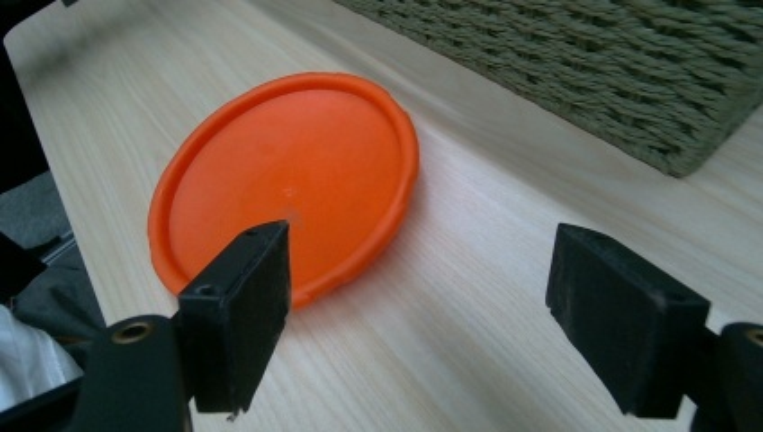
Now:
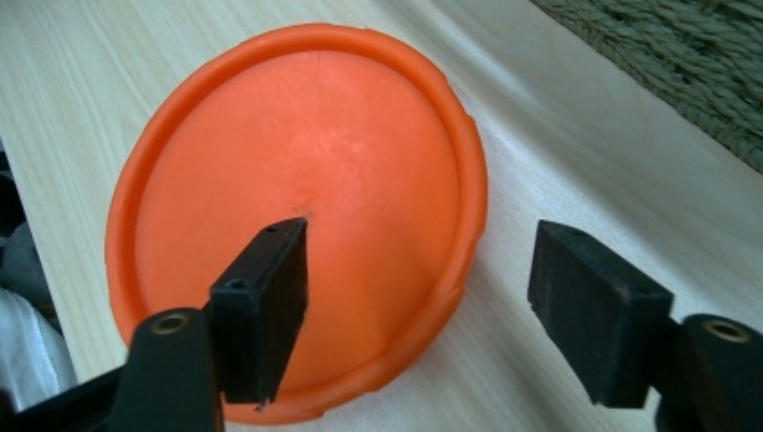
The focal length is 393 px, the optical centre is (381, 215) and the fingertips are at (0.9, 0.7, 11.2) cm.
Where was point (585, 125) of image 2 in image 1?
[484, 119]
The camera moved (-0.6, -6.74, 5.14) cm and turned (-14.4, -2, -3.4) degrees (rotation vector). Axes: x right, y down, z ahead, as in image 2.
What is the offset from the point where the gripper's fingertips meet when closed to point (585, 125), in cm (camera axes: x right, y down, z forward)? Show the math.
In image 1: (484, 119)
Lens distortion: small
Without the rotation = (484, 119) rotated by (14.4, 2, 3.4) degrees = (519, 11)
Shift in y = 11 − 125 = -114 px
Pixels from centre = 11 − 215 = -204 px
Depth = (focal length × move down − pixels from centre × move ahead) ÷ shift = (393 × (-6.74) − (-204) × 5.14) ÷ (-114) = (-2648.82 − (-1048.56)) ÷ (-114) = -1600.26 ÷ (-114) = 14.0 cm
Right of the camera ≈ 7.4 cm
Down from the camera ≈ -3.3 cm
From the fingertips = (right, down, depth) − fingertips = (7.4, -3.3, 14.0) − (0.9, 0.7, 11.2) = (6.5, -4.0, 2.8) cm
Between the fingers? no
